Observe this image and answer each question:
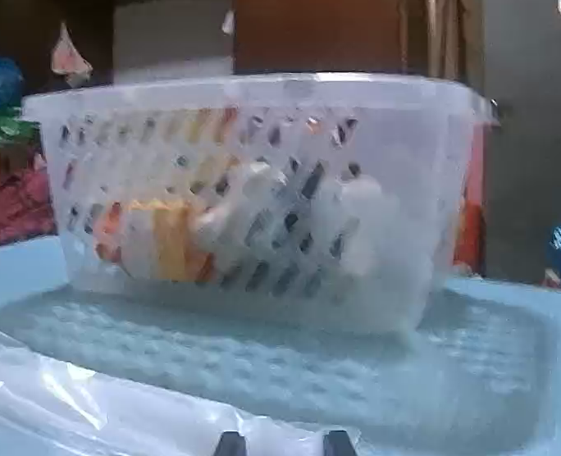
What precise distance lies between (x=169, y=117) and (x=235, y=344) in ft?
0.410

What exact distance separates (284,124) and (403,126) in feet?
0.189

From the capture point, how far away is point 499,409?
0.229 m

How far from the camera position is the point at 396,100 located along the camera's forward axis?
0.270 m

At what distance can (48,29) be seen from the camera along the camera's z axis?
317.9 cm

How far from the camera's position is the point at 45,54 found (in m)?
3.205

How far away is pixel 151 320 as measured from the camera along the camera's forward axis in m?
0.332

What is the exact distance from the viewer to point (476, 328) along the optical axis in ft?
1.078

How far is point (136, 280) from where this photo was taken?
0.362 meters

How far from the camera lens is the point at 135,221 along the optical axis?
1.157ft

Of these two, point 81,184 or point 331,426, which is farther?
point 81,184

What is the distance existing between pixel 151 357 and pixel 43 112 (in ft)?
0.588

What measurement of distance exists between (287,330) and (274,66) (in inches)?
98.11

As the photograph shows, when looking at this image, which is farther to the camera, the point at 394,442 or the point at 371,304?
the point at 371,304

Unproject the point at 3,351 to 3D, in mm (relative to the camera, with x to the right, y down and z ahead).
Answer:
(-111, 47, 225)

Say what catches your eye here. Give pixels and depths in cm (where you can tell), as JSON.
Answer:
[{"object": "clear dimpled tray", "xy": [290, 378]}, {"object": "basket", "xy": [257, 91], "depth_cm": 29.1}]

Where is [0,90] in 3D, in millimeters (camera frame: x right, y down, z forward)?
(-1504, -778, 3026)

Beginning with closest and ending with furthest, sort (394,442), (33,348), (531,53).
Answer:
(394,442)
(33,348)
(531,53)
